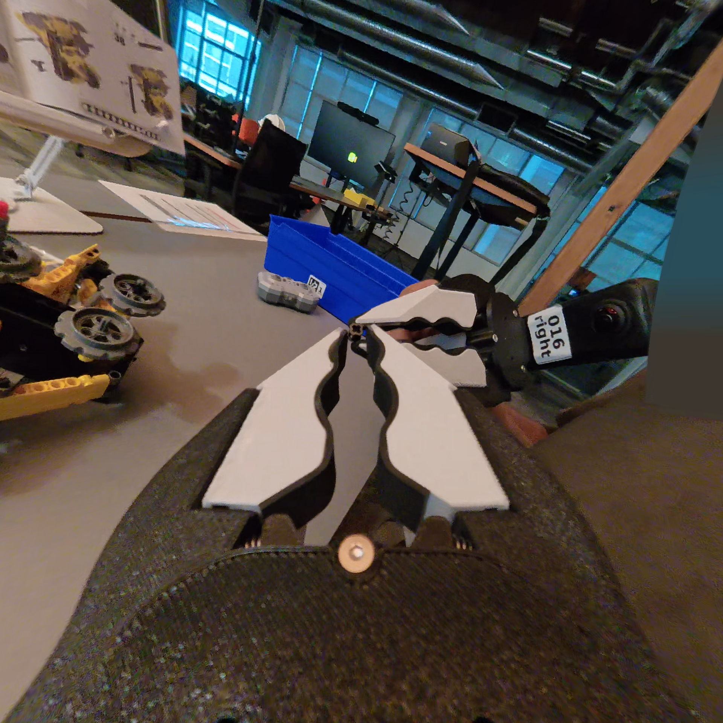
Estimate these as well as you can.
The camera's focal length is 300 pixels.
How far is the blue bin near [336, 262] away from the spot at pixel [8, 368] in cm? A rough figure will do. roughly 43 centimeters
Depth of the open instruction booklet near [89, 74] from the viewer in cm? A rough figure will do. Somewhere near 34 centimeters.
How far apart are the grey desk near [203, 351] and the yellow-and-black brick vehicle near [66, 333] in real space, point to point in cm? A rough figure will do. Estimated: 17 centimeters.
